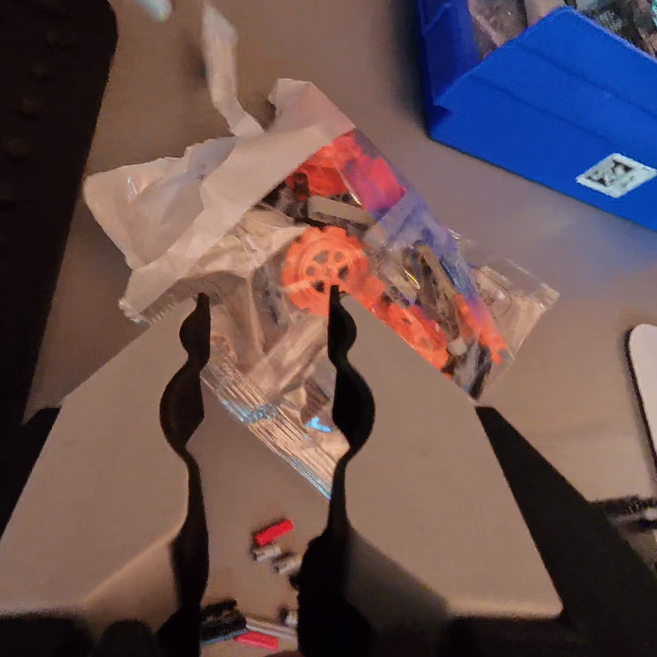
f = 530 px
What's the camera depth reading for the spot at pixel (x=128, y=489)?
Options: 73 millimeters | 153 millimeters | 678 millimeters | 323 millimeters
Answer: 73 millimeters
From the camera, how far is the spot at pixel (x=372, y=79)?
Options: 358 millimeters | 137 millimeters | 580 millimeters | 221 millimeters
Answer: 358 millimeters
How far apart, point to point, are the spot at pixel (x=372, y=79) and the spot at pixel (x=636, y=225)?
Options: 103 millimeters | 158 millimeters | 242 millimeters
Answer: 242 millimeters
How far does the camera sit from the spot at pixel (x=395, y=218)?
Options: 495 millimeters | 134 millimeters | 952 millimeters | 258 millimeters
Answer: 258 millimeters
which of the spot at pixel (x=636, y=225) and the spot at pixel (x=244, y=159) does the camera see from farther away
Options: the spot at pixel (x=244, y=159) | the spot at pixel (x=636, y=225)
Answer: the spot at pixel (x=636, y=225)
